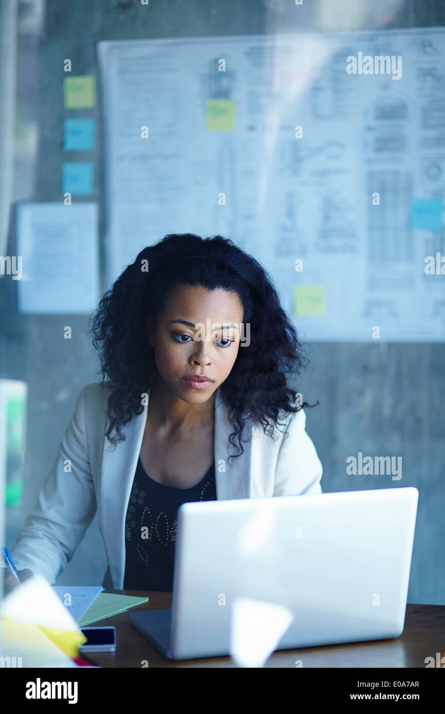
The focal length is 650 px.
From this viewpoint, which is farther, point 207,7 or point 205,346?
point 207,7

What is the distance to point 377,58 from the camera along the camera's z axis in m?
2.19

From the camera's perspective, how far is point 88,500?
161 cm

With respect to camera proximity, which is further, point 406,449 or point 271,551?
point 406,449

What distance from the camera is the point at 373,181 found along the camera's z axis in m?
2.23

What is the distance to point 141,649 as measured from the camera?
0.97 m

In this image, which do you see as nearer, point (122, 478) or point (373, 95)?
point (122, 478)

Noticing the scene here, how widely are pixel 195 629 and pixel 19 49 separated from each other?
2.16m

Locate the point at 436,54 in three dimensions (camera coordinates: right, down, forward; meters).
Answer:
(0.72, -1.01, 2.18)

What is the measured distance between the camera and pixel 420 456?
2252 millimetres

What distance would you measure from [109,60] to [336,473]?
5.43 ft

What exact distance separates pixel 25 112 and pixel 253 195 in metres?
0.87

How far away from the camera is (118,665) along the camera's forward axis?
920 millimetres

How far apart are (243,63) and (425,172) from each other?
73 centimetres

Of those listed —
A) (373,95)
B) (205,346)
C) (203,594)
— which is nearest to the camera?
(203,594)

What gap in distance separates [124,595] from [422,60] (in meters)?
1.94

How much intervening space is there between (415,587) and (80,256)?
166 cm

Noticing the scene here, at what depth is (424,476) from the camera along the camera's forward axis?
88.8 inches

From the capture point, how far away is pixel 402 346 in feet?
7.34

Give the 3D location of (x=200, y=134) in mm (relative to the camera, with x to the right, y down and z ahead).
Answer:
(-78, -779, 2279)

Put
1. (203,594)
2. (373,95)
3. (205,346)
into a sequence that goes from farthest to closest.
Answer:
(373,95) → (205,346) → (203,594)

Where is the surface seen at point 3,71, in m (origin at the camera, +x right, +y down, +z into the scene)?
(-0.78, -1.02, 2.32)

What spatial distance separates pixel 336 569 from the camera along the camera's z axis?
919 mm
